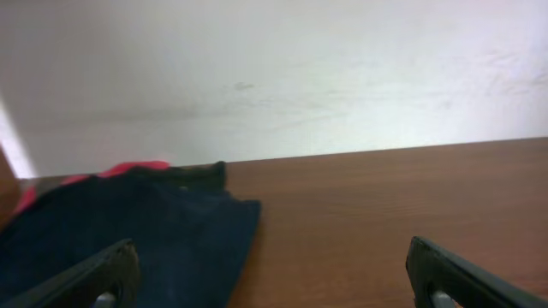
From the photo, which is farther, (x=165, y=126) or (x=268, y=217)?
(x=165, y=126)

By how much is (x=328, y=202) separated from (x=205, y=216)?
20.8 centimetres

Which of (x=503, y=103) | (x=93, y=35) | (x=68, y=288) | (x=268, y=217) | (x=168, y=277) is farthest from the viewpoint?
(x=503, y=103)

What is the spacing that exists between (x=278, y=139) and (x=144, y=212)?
1.095 feet

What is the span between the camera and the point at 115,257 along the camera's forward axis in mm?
82

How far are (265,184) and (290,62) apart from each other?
0.831 ft

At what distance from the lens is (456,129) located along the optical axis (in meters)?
0.65

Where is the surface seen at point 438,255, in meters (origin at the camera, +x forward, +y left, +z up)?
(0.078, -0.047, -0.029)

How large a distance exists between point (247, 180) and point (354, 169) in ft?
0.73

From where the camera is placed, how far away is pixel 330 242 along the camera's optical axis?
1.268 ft

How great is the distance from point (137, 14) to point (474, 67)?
0.70 m

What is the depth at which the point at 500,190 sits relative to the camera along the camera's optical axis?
474 mm

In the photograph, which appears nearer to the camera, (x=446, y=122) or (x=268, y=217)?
(x=268, y=217)

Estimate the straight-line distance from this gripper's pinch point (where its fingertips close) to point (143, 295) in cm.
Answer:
23.6

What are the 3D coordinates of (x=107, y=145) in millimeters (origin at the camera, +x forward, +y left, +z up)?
(620, 375, 22)

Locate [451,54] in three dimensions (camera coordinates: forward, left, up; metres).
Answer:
(0.580, -0.373, 0.212)

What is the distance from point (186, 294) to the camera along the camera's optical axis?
0.28 meters

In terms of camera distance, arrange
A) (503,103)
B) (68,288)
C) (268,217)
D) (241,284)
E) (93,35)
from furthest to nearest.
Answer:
(503,103), (93,35), (268,217), (241,284), (68,288)

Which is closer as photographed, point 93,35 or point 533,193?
point 533,193

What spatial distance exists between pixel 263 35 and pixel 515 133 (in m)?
0.64

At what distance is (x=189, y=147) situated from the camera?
24.91 inches

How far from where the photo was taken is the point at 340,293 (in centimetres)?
30.9

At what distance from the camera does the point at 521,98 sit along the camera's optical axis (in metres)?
0.63

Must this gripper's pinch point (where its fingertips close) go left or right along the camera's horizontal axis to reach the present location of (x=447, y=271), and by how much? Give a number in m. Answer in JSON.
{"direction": "right", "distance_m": 0.048}

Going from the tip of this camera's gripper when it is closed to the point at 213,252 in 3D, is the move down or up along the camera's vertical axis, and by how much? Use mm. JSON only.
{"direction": "down", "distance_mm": 86}

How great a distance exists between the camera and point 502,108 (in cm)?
63.3

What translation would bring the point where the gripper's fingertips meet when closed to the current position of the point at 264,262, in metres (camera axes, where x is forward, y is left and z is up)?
(0.266, 0.013, -0.106)
